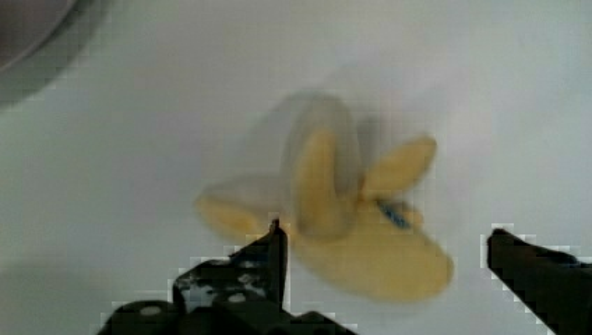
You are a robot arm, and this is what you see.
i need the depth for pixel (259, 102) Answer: Approximately 21.8cm.
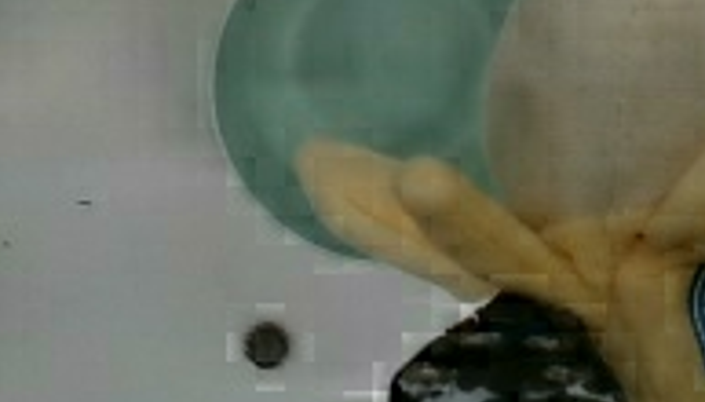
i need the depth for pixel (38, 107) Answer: Approximately 46.3cm.
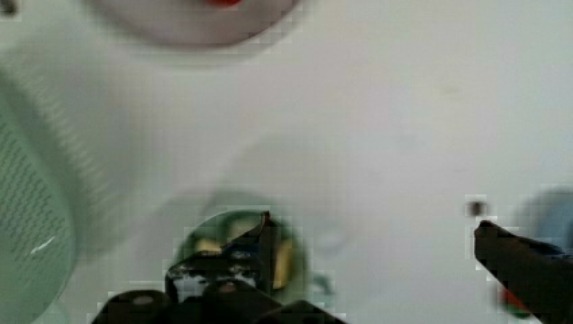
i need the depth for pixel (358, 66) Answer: Approximately 39.2cm.
